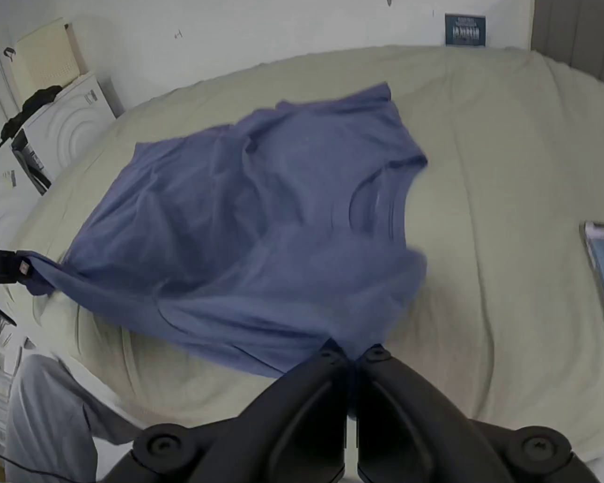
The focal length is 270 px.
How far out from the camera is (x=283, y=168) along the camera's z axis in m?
0.349

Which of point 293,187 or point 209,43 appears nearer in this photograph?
point 293,187

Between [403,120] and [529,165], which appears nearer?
[529,165]

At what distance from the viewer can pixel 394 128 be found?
0.349 m

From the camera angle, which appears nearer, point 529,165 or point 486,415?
point 486,415

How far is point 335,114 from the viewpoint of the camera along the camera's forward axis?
0.406 m

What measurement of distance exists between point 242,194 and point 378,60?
60.1 cm

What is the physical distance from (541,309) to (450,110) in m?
0.354

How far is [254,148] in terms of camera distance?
15.91 inches

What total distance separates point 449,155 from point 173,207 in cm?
39.2

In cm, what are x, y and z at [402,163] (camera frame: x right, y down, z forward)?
(12.4, -9.8, 30.6)

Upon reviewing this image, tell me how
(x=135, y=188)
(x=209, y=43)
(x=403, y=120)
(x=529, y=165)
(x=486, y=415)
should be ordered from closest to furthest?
(x=486, y=415) → (x=529, y=165) → (x=403, y=120) → (x=135, y=188) → (x=209, y=43)

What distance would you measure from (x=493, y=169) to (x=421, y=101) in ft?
0.706

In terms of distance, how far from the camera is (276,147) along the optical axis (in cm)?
38.7

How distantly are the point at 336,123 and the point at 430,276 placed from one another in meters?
0.285

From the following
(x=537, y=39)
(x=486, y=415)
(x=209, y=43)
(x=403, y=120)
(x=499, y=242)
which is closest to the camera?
(x=486, y=415)

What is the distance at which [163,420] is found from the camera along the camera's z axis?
0.203m

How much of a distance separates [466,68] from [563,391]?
68.0 centimetres

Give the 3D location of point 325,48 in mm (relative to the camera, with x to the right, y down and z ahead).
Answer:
(63, -815, 936)

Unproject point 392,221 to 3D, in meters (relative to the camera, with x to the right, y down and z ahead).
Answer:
(0.091, -0.020, 0.258)

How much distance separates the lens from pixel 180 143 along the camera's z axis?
492mm

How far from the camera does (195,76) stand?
114.5 cm

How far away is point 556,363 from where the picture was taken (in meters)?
0.129
